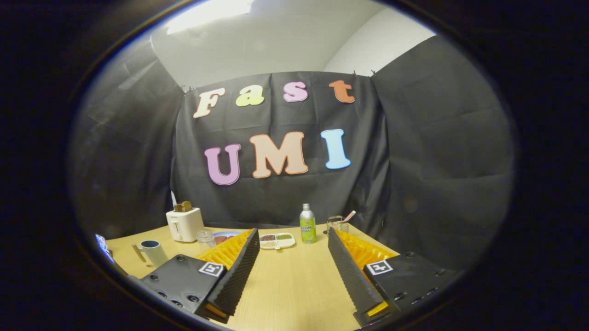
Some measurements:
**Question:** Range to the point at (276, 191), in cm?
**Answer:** 96.8

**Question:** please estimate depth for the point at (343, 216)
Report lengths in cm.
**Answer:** 89.7

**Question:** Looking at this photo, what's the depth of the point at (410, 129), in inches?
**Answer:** 27.8

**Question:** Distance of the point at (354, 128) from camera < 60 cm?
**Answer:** no

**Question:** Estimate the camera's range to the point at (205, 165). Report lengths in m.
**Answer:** 1.027

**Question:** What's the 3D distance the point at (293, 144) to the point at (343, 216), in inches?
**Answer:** 25.1

